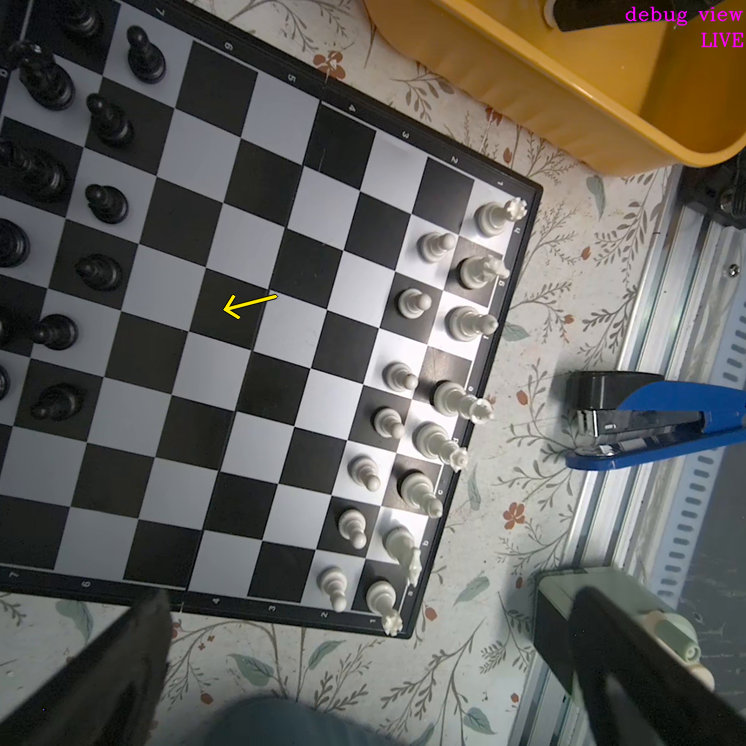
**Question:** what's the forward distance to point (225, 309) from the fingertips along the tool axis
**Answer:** Estimated 0.148 m.

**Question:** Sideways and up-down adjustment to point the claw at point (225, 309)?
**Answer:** Shift 0.072 m left and 0.018 m up.

